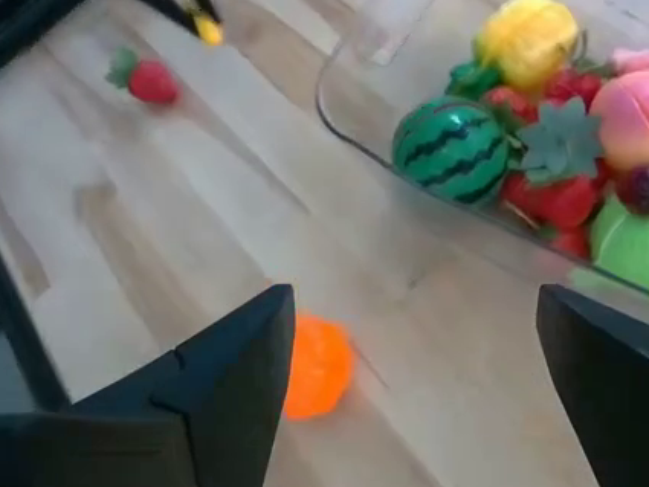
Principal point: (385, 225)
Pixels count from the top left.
Q1. What is the position of the striped melon in inches, measured from the camera along the axes x right, y down, z forward?
A1. [1.4, -1.4, 9.5]

